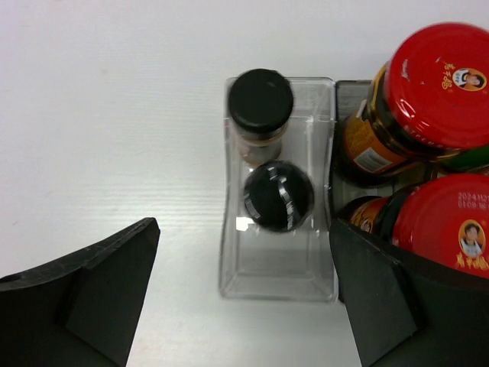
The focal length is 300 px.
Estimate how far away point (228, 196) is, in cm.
27.6
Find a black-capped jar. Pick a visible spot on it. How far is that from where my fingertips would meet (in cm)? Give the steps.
Where the fingertips would meet: at (241, 224), depth ~ 14.9 cm
Black-capped jar: at (260, 99), depth ~ 17.6 cm
Forward = object depth - fingertip depth = 17.6 - 14.9 = 2.7 cm
Right of the fingertips ~ 1.1 cm
Down from the fingertips ~ -6.9 cm
Straight-line distance = sqrt(forward**2 + right**2 + down**2) = sqrt(2.7**2 + 1.1**2 + (-6.9)**2) = 7.5 cm
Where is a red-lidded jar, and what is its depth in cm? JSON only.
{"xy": [437, 219], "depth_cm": 13.3}
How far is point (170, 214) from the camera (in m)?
0.275
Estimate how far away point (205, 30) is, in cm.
30.2
